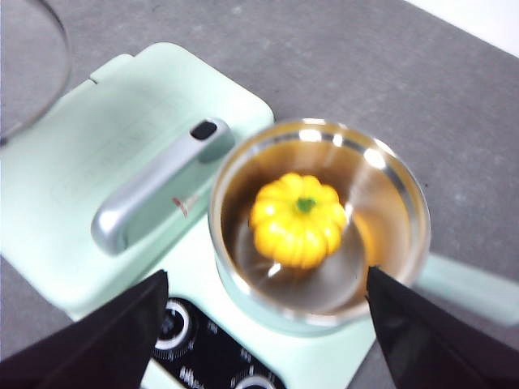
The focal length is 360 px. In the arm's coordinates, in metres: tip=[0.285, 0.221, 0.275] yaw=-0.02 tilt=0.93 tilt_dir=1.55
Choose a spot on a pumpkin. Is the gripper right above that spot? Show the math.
Pumpkin: pixel (298, 219)
Going straight down, the gripper lands at: (262, 362)
Offset right in the image ≈ 0.026 m
Offset up in the image ≈ 0.098 m
Image right, in the arm's axes = (cos(yaw), sin(yaw)) = (cos(-0.02), sin(-0.02)) = (1.000, -0.020)
Image up, in the arm's axes = (-sin(yaw), cos(yaw)) = (0.020, 1.000)
Move = offset right * image right + offset up * image up = 0.026 * (1.000, -0.020) + 0.098 * (0.020, 1.000) = (0.028, 0.097) m
Goal = tip + move = (0.285, 0.221) + (0.028, 0.097) = (0.313, 0.318) m
Distance to move = sqrt(0.028^2 + 0.097^2) = 0.101 m
Lined up (within 0.02 m)? 0.101 >= 0.02, so no
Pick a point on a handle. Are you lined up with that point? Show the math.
Handle: pixel (154, 190)
Going straight down, the gripper lands at: (262, 362)
Offset right in the image ≈ -0.083 m
Offset up in the image ≈ 0.106 m
Image right, in the arm's axes = (cos(yaw), sin(yaw)) = (cos(-0.02), sin(-0.02)) = (1.000, -0.020)
Image up, in the arm's axes = (-sin(yaw), cos(yaw)) = (0.020, 1.000)
Move = offset right * image right + offset up * image up = -0.083 * (1.000, -0.020) + 0.106 * (0.020, 1.000) = (-0.081, 0.108) m
Goal = tip + move = (0.285, 0.221) + (-0.081, 0.108) = (0.204, 0.329) m
Distance to move = sqrt((-0.081)^2 + 0.108^2) = 0.135 m
Lined up (within 0.02 m)? 0.135 >= 0.02, so no
